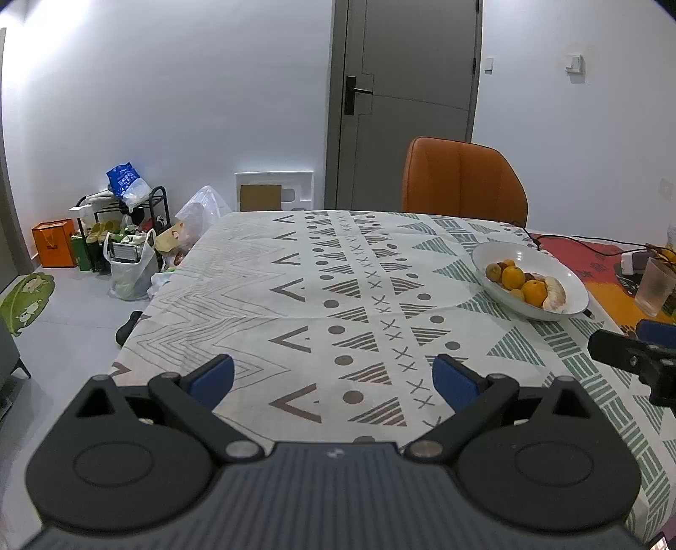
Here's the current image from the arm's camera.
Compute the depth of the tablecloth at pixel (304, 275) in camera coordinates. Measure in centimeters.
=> It's roughly 42.5 centimeters from the lens.
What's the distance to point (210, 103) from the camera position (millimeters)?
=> The camera is 1464 millimeters from point (210, 103).
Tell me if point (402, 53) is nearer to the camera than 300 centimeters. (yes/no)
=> Yes.
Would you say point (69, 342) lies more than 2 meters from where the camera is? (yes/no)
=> No.
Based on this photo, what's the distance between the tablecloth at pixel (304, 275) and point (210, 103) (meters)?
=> approx 1.584 meters
